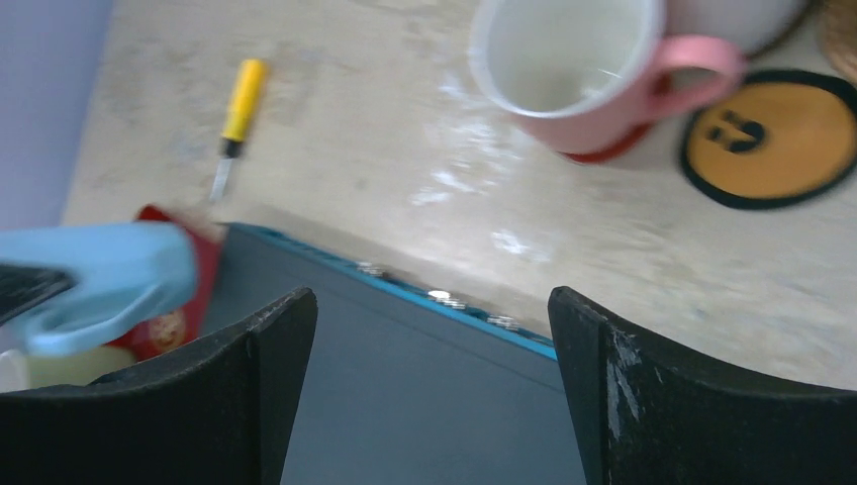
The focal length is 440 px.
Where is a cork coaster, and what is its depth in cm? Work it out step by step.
Location: (769, 143)
Edges: (768, 71), (768, 208)
Size in pixels = 208 − 71 = 137 px
Real size ≈ 8.0 cm
Distance = focal length × real size ÷ size in pixels = 440 × 8.0 ÷ 137 = 25.7 cm
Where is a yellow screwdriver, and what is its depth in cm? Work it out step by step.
Location: (251, 75)
Edges: (211, 201), (257, 59)
Size in pixels = √((257 − 211)² + (201 − 59)²) = 149 px
Real size ≈ 15.2 cm
Distance = focal length × real size ÷ size in pixels = 440 × 15.2 ÷ 149 = 44.9 cm
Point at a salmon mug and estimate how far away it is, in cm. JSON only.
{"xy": [572, 58], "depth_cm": 27.2}
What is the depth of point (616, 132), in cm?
24.2
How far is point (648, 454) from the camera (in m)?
0.081
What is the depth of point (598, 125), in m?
0.214
